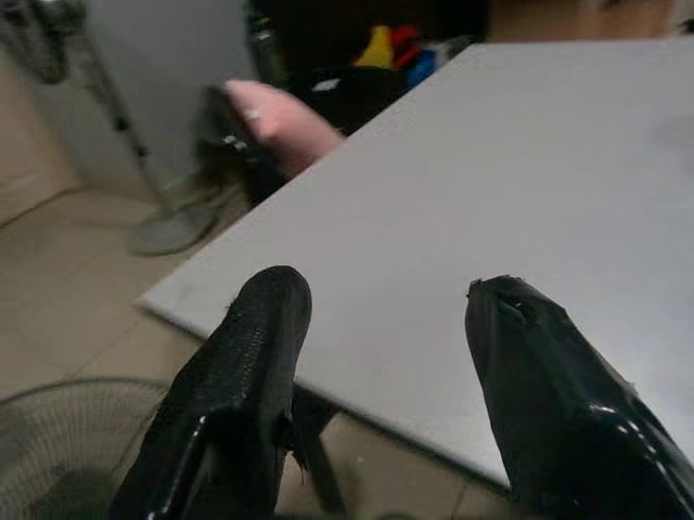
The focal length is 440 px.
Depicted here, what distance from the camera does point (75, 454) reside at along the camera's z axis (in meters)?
0.567

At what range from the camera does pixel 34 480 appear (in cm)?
55.2

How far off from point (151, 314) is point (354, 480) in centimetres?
65.5

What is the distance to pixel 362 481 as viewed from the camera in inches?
33.13

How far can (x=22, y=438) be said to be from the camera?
559 millimetres

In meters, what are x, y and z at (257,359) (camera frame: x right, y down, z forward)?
(-0.014, 0.014, 0.066)

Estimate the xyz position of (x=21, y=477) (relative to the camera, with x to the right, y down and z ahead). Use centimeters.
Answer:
(-41.1, 26.4, 54.8)

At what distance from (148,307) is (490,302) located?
31.0 centimetres

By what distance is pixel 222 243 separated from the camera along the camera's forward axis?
40.4cm

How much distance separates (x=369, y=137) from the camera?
1.758 ft

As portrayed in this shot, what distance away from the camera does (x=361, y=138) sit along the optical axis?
537 millimetres

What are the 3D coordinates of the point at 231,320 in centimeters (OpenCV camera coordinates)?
(-2.1, 1.0, 7.6)

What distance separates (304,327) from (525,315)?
1.74 inches

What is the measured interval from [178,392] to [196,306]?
11.47 inches

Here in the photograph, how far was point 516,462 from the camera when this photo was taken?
7.5 centimetres

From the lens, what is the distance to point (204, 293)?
0.350 metres

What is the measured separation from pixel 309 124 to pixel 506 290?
765 mm
